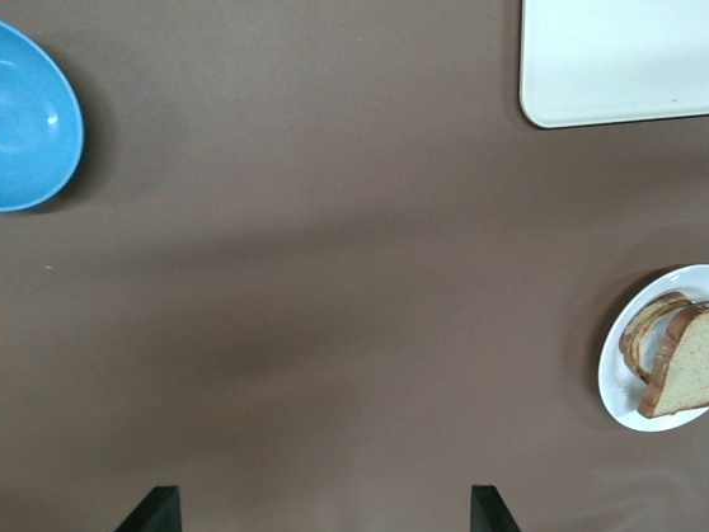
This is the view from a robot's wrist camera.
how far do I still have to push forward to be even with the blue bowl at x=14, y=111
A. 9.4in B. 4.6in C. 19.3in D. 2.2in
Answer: A
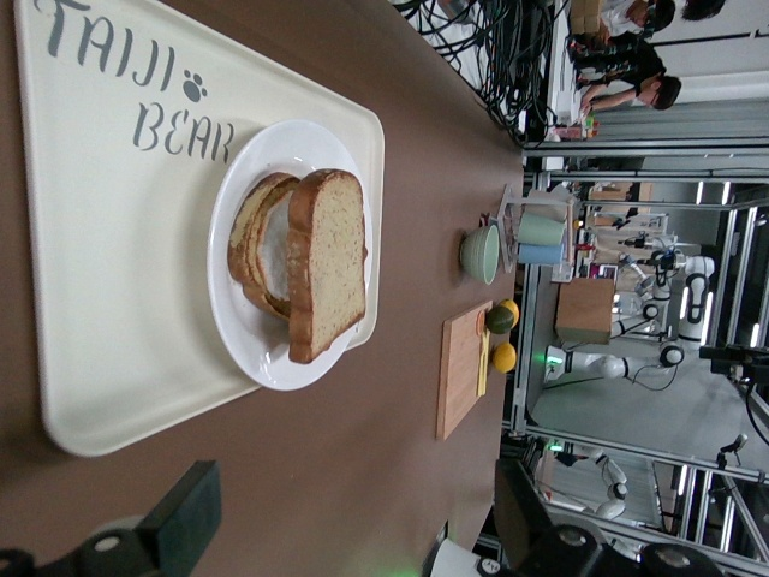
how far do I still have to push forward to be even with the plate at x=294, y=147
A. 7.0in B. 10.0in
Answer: B
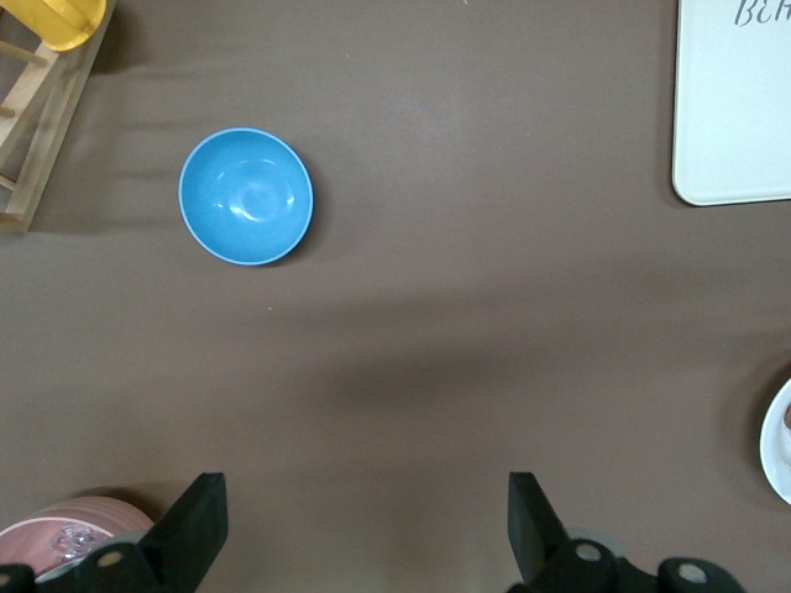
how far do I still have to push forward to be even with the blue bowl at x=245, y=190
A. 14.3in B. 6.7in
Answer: A
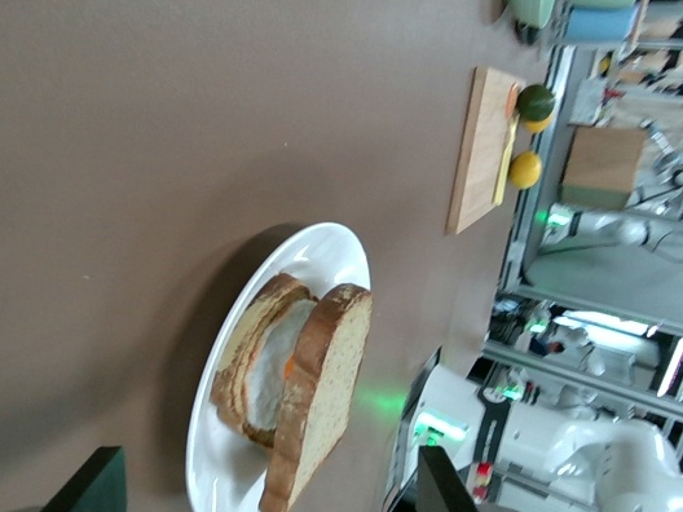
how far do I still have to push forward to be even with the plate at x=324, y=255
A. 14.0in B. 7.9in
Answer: B
